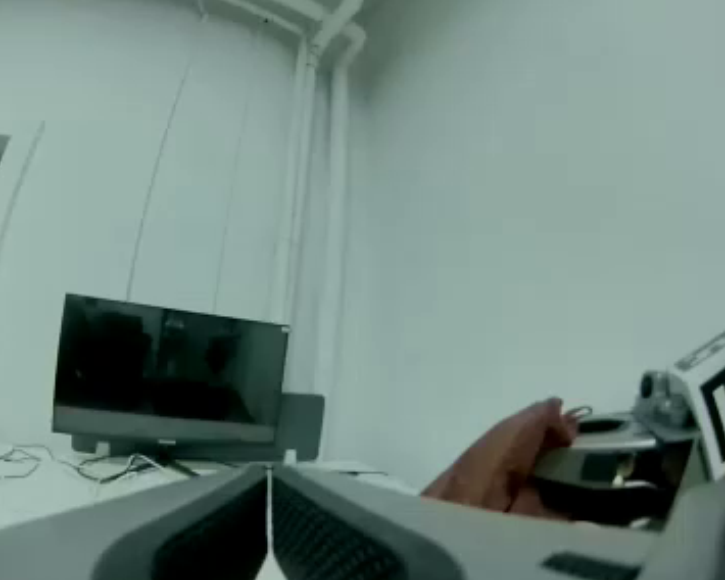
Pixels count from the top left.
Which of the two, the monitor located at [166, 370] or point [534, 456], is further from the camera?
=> The more distant is the monitor located at [166, 370].
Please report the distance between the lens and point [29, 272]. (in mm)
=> Point [29, 272] sits about 606 millimeters away.
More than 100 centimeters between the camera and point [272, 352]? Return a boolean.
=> false
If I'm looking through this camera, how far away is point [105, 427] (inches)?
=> Estimated at 21.3 inches.
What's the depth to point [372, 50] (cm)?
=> Roughly 177.4 centimeters from the viewpoint.
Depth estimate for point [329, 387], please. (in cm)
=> Approximately 111.6 centimeters.
